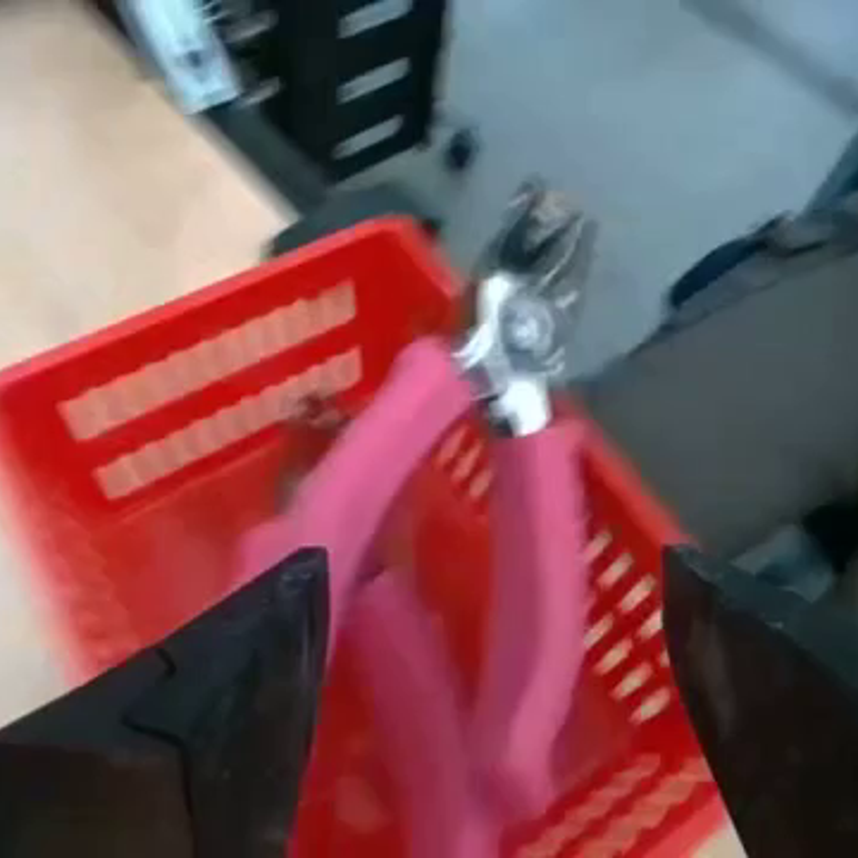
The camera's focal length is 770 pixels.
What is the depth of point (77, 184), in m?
0.27
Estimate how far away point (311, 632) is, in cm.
9.3
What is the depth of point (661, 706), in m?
0.17
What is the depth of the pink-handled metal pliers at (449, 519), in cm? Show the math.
Actual size ≈ 5.5 cm
Edges: (280, 516), (583, 522)
Size in pixels = √((583 - 280)² + (522 - 516)²) = 303 px
Depth = focal length × actual size / size in pixels = 770 × 5.5 / 303 = 14.0 cm
